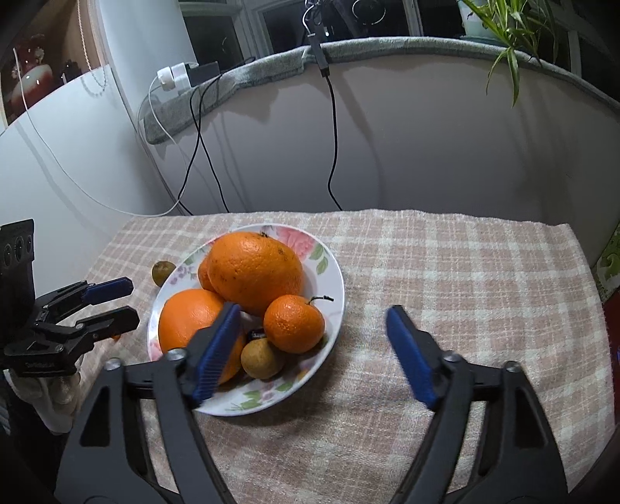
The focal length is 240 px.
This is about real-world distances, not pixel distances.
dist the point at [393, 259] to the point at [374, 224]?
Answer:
5.3 cm
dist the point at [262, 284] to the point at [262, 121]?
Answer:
32.5 cm
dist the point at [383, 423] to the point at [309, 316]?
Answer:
8.8 cm
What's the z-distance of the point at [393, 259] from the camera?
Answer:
21.0 cm
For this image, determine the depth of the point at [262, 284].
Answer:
14.4 cm
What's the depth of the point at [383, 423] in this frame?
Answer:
11.5 cm
